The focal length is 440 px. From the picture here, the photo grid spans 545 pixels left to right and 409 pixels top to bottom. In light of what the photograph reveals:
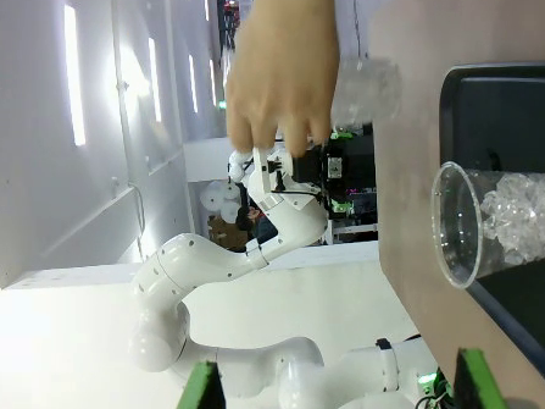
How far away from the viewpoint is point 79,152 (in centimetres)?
291.3

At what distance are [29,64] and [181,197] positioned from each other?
3.383 metres

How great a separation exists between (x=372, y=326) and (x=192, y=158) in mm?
4235

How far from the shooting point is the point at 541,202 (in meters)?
0.268

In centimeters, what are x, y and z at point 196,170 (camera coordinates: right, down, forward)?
(-100.8, -45.7, 574.3)

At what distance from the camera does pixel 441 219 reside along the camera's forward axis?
1.095 feet

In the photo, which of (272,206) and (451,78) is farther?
(272,206)

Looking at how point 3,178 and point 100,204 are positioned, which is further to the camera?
point 100,204

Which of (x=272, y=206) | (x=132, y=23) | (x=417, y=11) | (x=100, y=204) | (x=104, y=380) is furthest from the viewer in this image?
(x=132, y=23)

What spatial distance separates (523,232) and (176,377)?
777 millimetres

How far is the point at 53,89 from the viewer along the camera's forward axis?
8.422 feet

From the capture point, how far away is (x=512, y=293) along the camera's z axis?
0.400 metres

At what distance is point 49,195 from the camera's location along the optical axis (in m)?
2.478

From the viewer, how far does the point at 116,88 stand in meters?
3.647

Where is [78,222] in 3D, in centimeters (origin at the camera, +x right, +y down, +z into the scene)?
(-134.9, 11.2, 283.2)

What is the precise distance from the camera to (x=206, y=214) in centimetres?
598.9

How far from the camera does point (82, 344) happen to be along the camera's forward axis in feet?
6.218

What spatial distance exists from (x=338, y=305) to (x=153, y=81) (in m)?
3.671

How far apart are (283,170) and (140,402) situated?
1.786 metres

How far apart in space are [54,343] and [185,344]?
141.2 centimetres

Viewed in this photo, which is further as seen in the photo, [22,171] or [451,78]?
[22,171]

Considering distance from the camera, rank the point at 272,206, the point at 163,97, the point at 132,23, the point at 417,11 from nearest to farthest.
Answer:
1. the point at 417,11
2. the point at 272,206
3. the point at 132,23
4. the point at 163,97

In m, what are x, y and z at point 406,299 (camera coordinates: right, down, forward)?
(0.259, 0.184, 0.803)
